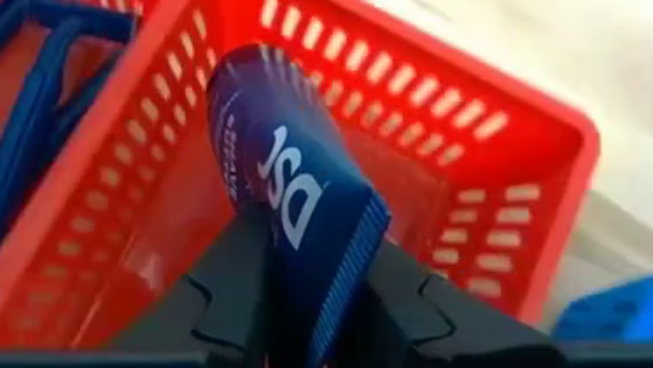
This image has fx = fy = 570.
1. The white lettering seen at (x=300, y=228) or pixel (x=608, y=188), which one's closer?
Closer: the white lettering seen at (x=300, y=228)
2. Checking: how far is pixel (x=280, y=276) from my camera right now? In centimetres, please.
Pixel (x=280, y=276) sits about 9.0 cm away.
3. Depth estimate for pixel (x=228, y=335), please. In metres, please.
Pixel (x=228, y=335) sits about 0.061 m away.
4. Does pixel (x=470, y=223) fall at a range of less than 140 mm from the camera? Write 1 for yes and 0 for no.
0
